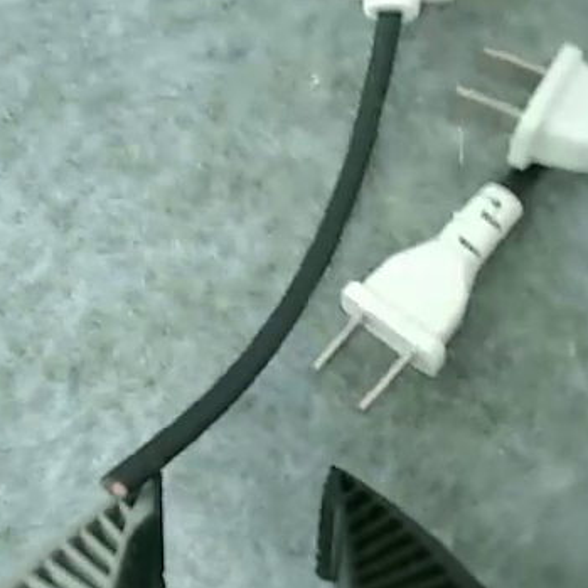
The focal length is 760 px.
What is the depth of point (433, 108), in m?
0.17
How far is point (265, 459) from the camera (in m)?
0.16
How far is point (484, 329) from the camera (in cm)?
15.9
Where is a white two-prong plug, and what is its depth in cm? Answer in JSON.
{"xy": [410, 302], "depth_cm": 15.0}
